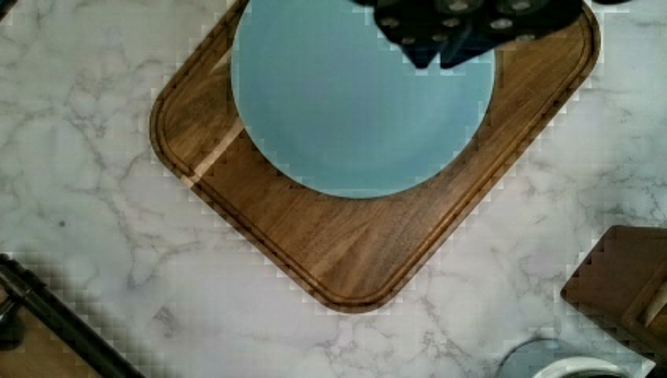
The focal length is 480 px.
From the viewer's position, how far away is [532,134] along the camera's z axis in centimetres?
47.3

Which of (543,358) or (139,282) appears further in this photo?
(139,282)

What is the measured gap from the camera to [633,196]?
47.9 cm

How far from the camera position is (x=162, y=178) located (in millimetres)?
507

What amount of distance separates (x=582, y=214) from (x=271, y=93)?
33.1cm

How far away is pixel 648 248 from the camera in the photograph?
0.396m

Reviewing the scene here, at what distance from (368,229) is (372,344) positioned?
0.376 ft

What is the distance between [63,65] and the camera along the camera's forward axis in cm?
52.3

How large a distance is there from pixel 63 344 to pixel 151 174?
0.582ft

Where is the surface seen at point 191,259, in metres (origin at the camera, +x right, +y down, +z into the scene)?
(-0.154, 0.077, 0.500)

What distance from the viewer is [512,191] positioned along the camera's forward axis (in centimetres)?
48.5

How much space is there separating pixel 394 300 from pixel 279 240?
0.426ft

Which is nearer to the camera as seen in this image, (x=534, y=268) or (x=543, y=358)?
(x=543, y=358)

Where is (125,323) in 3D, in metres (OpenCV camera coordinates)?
(-0.222, 0.144, 0.501)

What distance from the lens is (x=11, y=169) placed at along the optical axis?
1.706ft

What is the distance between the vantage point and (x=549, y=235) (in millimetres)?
481

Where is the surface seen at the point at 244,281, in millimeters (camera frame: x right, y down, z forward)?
(-98, 99, 495)

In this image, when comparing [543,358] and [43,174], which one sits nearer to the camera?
[543,358]

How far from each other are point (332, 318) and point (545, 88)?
308mm

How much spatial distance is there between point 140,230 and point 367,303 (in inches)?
9.66

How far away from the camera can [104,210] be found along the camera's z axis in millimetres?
510
